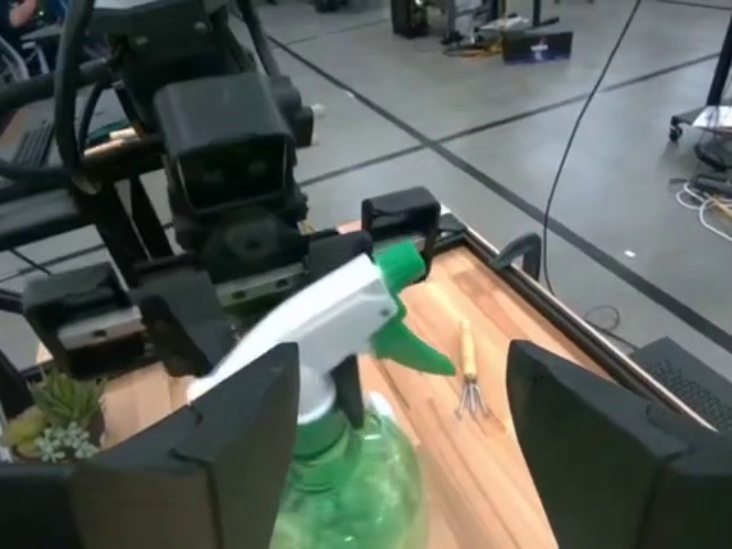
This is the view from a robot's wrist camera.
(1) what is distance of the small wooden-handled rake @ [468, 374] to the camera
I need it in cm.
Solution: 63.4 centimeters
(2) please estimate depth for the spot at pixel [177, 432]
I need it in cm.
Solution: 6.4 centimeters
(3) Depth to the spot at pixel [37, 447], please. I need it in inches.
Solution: 22.1 inches
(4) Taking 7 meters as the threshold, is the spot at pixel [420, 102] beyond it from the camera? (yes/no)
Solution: no
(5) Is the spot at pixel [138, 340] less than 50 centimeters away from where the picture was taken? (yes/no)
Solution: yes
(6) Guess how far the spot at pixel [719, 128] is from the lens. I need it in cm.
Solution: 255.6 centimeters
